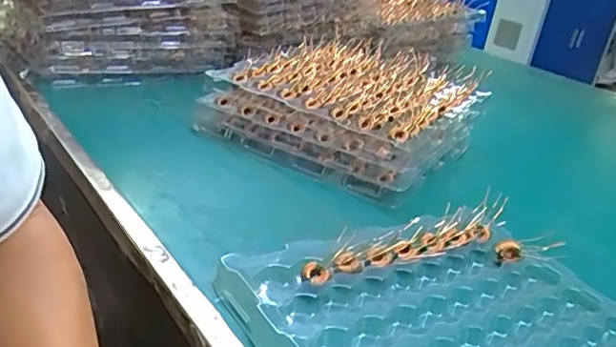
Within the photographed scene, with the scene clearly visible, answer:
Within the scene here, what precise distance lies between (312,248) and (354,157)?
187mm

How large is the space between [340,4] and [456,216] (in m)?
0.588

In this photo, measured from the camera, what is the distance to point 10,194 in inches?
12.35

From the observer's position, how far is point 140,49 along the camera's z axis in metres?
0.801

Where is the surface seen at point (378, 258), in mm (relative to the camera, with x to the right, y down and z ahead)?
(58, 70, 446)

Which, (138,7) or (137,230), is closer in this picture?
(137,230)

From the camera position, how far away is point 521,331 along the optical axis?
16.44 inches

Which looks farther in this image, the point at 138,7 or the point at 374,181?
the point at 138,7

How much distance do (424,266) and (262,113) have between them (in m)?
0.295

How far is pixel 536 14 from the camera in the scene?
2.512 m

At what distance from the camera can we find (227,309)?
378 millimetres

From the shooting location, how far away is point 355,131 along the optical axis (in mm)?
601

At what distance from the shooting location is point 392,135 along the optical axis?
1.923 ft

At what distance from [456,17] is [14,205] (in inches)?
41.31

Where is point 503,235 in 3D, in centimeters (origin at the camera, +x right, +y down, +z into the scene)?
(18.5, 5.9, 51.3)

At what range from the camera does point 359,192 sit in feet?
1.906

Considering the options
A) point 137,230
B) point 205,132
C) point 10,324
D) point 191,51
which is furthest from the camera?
point 191,51

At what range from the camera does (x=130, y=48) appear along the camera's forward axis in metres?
0.793

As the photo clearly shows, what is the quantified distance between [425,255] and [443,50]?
784mm

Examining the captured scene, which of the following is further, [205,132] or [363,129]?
[205,132]

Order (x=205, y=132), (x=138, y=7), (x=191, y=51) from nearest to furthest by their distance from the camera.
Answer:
(x=205, y=132) → (x=138, y=7) → (x=191, y=51)

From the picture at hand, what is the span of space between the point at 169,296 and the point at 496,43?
2.688m

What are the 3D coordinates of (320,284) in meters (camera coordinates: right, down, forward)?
(0.010, 0.083, 0.406)
